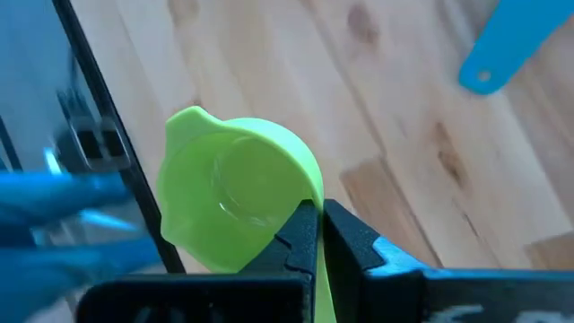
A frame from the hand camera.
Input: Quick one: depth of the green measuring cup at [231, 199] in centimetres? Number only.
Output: 14
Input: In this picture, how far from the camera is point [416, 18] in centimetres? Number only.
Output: 22
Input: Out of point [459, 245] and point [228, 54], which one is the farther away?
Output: point [228, 54]
